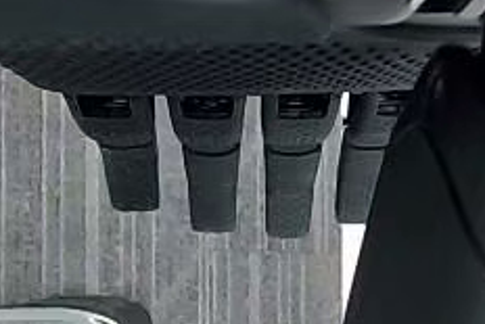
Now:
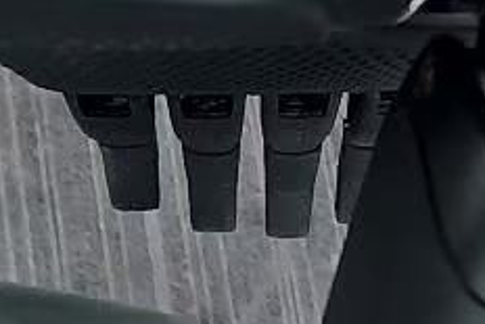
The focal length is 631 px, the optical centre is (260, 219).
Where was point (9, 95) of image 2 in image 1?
out of view
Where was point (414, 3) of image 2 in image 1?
on the gripper
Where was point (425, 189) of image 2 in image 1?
on the gripper
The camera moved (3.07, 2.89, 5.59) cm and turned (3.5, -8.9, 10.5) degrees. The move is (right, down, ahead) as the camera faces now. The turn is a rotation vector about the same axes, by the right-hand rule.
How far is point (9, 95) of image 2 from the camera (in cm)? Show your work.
Same point in image 1: out of view, so can't triangulate
Depth by eye ≈ 52.7 cm
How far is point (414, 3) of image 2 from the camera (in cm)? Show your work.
Same point in image 1: it moves with the camera, so can't triangulate
Depth by eye ≈ 6.1 cm
